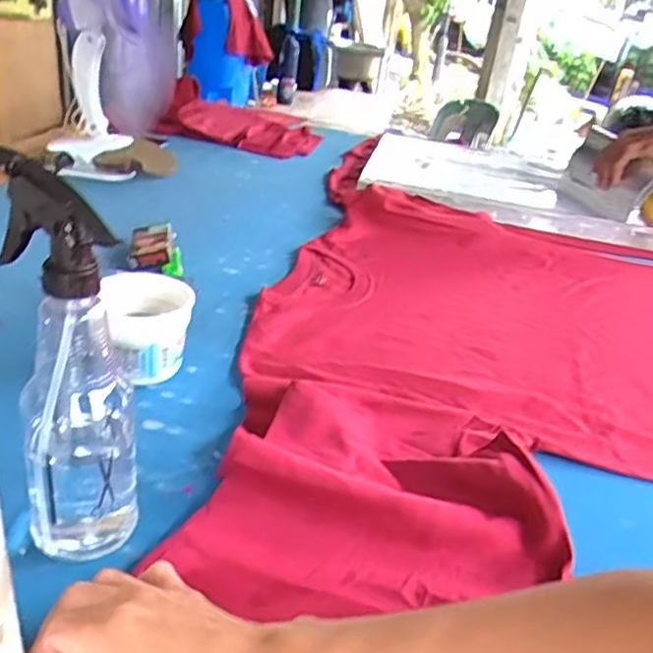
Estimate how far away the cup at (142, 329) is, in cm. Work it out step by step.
Opposite edges: (146, 271), (146, 385)
True size ≈ 10.7 cm
Size in the image = 385 − 271 = 114 px
Focal length ≈ 670 px
Distance = focal length × true size ÷ size in the image = 670 × 10.7 ÷ 114 = 62.9 cm
